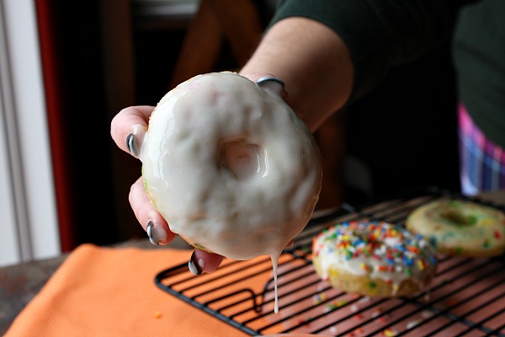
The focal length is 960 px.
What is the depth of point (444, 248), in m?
0.669
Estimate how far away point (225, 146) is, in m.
0.426
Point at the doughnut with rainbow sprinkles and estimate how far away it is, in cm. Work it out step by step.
Pixel: (374, 259)
Opposite edges: (312, 250), (436, 268)
Span in the image = √((436 − 312)² + (268 − 250)²) = 125 px
True span ≈ 8.0 cm
Depth = focal length × true span / span in the image = 960 × 8.0 / 125 = 61.4 cm
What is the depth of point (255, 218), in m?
0.424
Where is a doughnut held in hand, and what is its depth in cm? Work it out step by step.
Pixel: (230, 166)
Opposite edges: (171, 90), (289, 240)
Span in the image = √((289 − 171)² + (240 − 90)²) = 191 px
True span ≈ 8.4 cm
Depth = focal length × true span / span in the image = 960 × 8.4 / 191 = 42.2 cm
